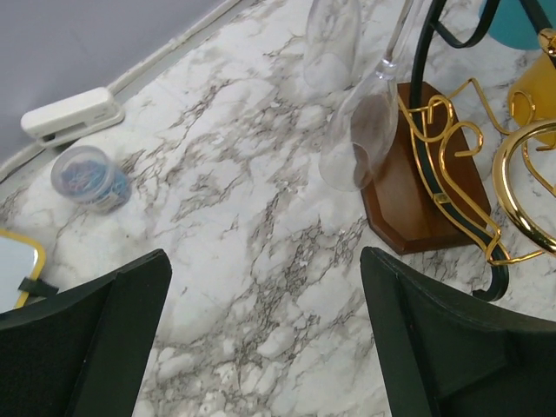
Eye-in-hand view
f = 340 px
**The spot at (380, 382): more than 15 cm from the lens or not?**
Yep.

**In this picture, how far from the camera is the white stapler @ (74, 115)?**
About 38.7 cm.

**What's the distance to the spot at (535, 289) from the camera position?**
About 35.6 cm.

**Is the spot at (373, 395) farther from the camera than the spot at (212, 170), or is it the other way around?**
The spot at (212, 170).

